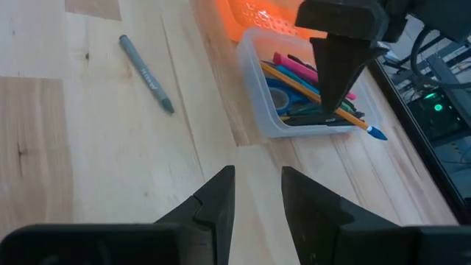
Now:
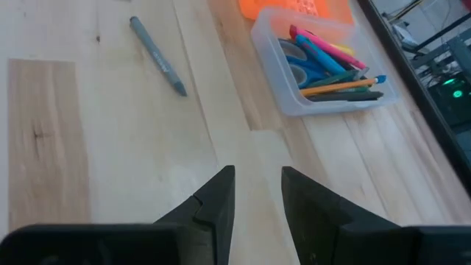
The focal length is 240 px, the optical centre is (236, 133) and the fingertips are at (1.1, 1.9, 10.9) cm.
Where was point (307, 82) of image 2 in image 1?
[289, 105]
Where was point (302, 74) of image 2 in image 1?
[284, 97]
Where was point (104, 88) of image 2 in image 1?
[92, 105]
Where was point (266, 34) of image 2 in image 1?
[248, 55]
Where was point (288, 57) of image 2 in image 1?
[269, 81]
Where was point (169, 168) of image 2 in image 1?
[155, 182]
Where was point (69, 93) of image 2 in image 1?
[56, 110]
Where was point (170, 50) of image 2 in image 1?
[158, 66]
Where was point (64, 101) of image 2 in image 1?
[51, 118]
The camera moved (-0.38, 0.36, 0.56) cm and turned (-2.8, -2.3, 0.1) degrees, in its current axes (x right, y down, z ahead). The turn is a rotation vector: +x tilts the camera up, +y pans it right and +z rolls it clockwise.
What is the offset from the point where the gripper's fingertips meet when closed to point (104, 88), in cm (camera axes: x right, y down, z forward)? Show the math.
In image 1: (92, 105)
Lens distortion: small
Corrected for the turn = (92, 105) rotated by (2.8, 2.3, -0.1) degrees = (104, 94)
Disparity in y = 94 - 88 = 6 px, too small to triangulate
Depth by eye ≈ 18.5 cm
Right of the camera = (x - centre x) × depth / focal length = (104 - 236) × 18.5 / 240 = -10.2 cm
Down from the camera = (y - centre y) × depth / focal length = (88 - 133) × 18.5 / 240 = -3.5 cm
From the fingertips = (right, down, depth) - fingertips = (-10.2, -3.5, 18.5) - (1.1, 1.9, 10.9) = (-11.3, -5.4, 7.6) cm
Is that point where the fingertips would close? no
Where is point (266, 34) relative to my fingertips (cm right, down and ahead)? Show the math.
In image 1: (248, 55)
Lens distortion: small
Corrected for the turn = (248, 55) rotated by (2.8, 2.3, -0.1) degrees = (258, 42)
Disparity in x = 258 - 266 = -8 px, too small to triangulate
Depth by eye ≈ 25.5 cm
Right of the camera = (x - centre x) × depth / focal length = (266 - 236) × 25.5 / 240 = 3.2 cm
Down from the camera = (y - centre y) × depth / focal length = (34 - 133) × 25.5 / 240 = -10.5 cm
From the fingertips = (right, down, depth) - fingertips = (3.2, -10.5, 25.5) - (1.1, 1.9, 10.9) = (2.1, -12.4, 14.6) cm
Is that point where the fingertips would close? no
